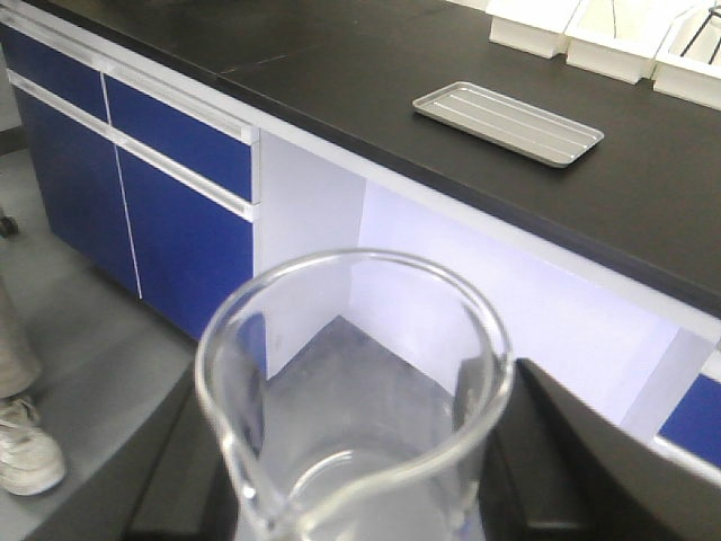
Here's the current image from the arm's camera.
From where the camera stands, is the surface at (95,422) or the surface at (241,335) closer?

the surface at (241,335)

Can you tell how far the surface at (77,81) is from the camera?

around 114.0 centimetres

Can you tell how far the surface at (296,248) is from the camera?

around 112.1 centimetres

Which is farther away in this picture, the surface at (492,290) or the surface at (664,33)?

the surface at (492,290)

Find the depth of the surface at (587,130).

around 79.1 centimetres

